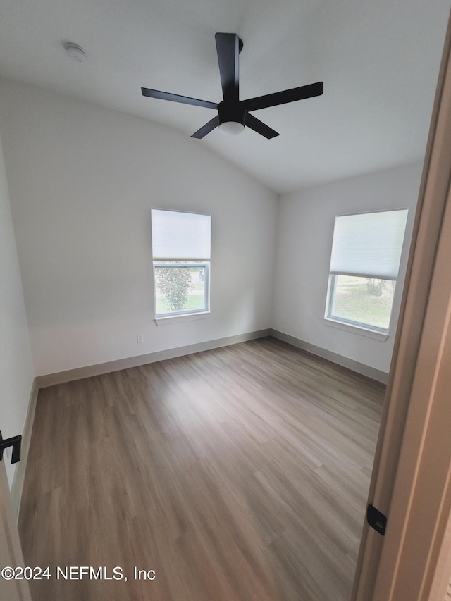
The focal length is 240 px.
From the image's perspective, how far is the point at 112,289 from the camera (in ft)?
10.1

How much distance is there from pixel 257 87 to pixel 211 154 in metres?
1.40

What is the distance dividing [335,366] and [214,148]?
3.58 m

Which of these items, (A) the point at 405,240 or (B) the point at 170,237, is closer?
(A) the point at 405,240

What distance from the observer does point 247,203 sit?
156 inches

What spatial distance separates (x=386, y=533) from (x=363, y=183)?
3525mm

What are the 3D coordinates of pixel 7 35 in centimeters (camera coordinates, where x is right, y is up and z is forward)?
(-165, 201, 183)

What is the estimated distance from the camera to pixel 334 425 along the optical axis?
7.52ft

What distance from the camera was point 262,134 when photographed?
2.05 meters

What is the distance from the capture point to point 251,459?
74.1 inches

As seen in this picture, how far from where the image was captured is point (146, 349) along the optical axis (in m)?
3.46

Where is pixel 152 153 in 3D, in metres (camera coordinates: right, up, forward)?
(-0.93, 1.87, 3.06)

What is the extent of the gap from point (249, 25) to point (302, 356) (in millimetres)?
3686

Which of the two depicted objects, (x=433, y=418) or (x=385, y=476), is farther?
(x=385, y=476)

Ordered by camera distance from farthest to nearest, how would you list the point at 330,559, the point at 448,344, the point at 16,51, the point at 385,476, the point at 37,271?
the point at 37,271 > the point at 16,51 > the point at 330,559 > the point at 385,476 > the point at 448,344

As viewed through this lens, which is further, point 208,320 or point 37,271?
point 208,320

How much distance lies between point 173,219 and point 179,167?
69cm

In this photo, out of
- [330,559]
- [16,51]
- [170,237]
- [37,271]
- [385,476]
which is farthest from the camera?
[170,237]

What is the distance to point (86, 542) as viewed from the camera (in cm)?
133

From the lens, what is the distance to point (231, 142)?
313 cm

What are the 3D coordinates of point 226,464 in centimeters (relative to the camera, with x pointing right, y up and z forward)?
(1, -125, 184)

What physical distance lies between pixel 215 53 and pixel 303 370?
348 centimetres

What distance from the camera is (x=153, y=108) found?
106 inches
